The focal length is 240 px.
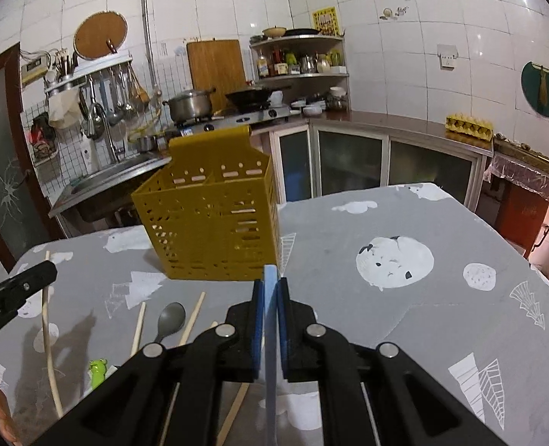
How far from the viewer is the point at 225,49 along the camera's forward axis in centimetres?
137.9

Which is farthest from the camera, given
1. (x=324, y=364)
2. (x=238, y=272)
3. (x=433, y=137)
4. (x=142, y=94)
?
(x=142, y=94)

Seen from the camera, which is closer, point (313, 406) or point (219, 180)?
point (313, 406)

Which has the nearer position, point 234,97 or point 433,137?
point 433,137

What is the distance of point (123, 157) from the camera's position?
1.176 meters

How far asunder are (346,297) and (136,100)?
4.997ft

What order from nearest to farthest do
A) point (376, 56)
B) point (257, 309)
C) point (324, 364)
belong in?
point (324, 364)
point (257, 309)
point (376, 56)

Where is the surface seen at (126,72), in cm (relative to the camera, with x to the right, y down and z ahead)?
(-90.0, -92.8, 101.9)

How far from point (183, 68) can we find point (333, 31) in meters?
1.226

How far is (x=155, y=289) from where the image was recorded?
0.274m

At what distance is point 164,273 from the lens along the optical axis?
0.301 metres

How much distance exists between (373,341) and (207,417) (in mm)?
194

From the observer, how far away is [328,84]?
1675 mm

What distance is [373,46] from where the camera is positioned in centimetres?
126.5

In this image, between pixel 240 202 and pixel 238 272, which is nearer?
pixel 240 202

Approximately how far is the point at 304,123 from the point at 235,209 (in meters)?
1.332

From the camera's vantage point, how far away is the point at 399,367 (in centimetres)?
5.2

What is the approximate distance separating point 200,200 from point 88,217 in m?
1.026

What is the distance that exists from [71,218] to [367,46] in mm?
2135

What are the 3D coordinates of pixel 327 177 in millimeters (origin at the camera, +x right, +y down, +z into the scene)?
(358, -308, 1545)

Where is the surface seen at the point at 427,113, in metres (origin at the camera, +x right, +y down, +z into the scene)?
(1.053, -0.747, 1.242)

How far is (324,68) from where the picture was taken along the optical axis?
1485 mm

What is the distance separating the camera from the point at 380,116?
1.363 m
